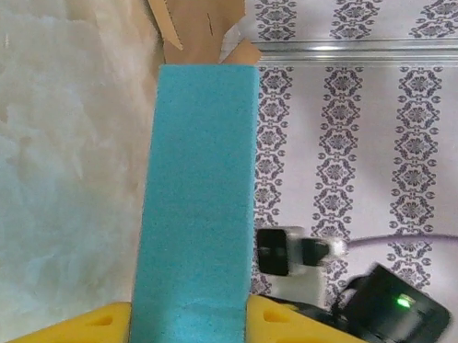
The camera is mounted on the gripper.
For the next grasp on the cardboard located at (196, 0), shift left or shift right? Right.
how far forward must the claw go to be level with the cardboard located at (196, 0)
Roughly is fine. 39cm.
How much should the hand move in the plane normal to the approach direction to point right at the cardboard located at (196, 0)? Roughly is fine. Right 1cm, up 8cm.
